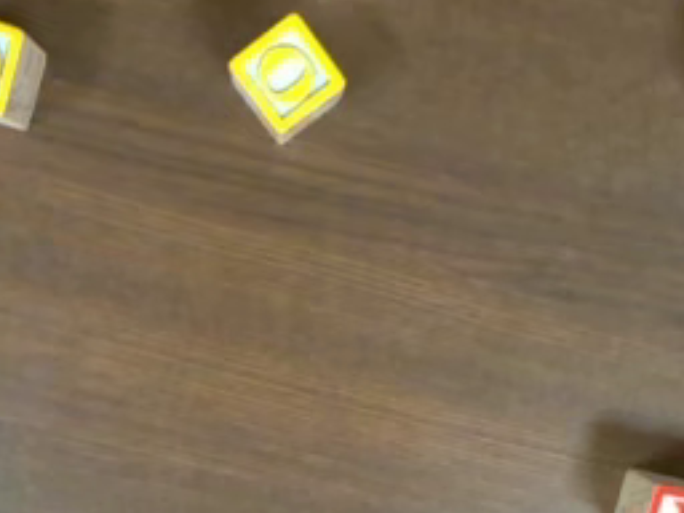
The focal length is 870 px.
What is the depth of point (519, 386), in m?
0.359
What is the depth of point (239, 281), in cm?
33.9
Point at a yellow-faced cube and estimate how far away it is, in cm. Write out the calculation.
Location: (284, 76)
Edge pixels: (259, 41), (316, 115)
Apparent size = √((316 − 259)² + (115 − 41)²) = 93 px
True size ≈ 3.2 cm
Distance = focal length × true size ÷ apparent size = 870 × 3.2 ÷ 93 = 29.9 cm
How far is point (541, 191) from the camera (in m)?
0.350
